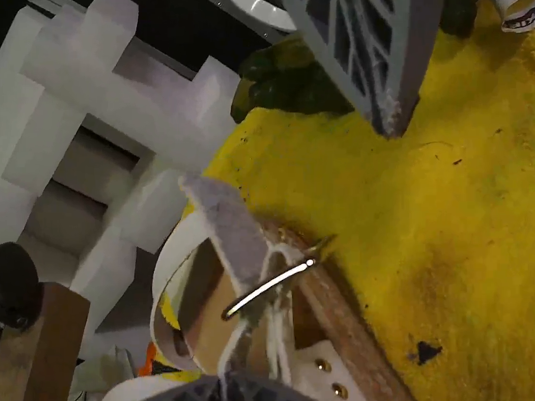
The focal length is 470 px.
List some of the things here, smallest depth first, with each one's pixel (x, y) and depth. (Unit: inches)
- green glove: [285, 75]; 10.1 in
- white foam block: [51, 123]; 33.1 in
- white foam block: [156, 202]; 38.0 in
- white foam block: [104, 273]; 42.1 in

